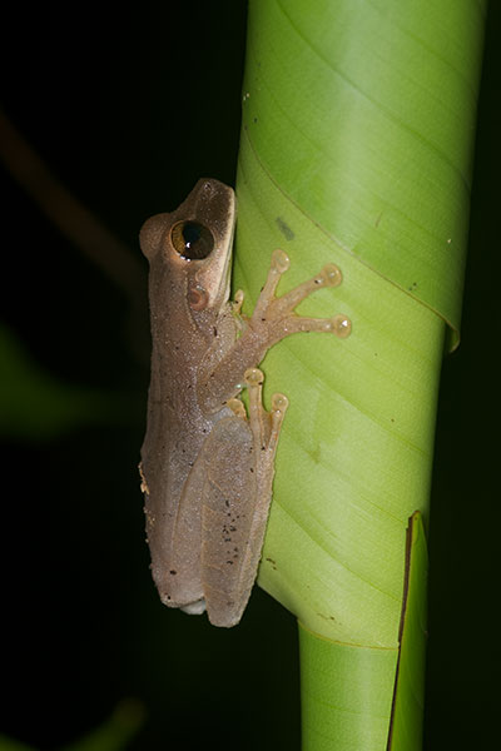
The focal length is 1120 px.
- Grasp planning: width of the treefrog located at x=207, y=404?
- It's about 1.3cm across.
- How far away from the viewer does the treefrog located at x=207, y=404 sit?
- It's about 10.5cm away.
